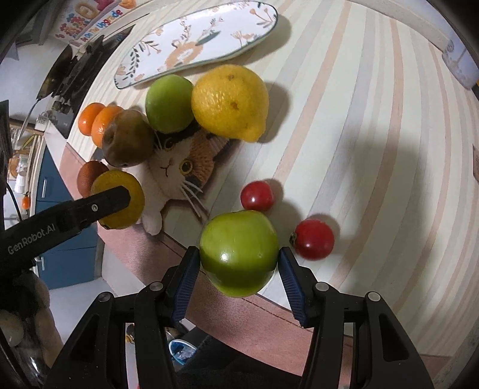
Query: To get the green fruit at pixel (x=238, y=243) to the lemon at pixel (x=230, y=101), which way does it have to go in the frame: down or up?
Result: Up.
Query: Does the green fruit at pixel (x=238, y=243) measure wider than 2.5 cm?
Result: Yes.
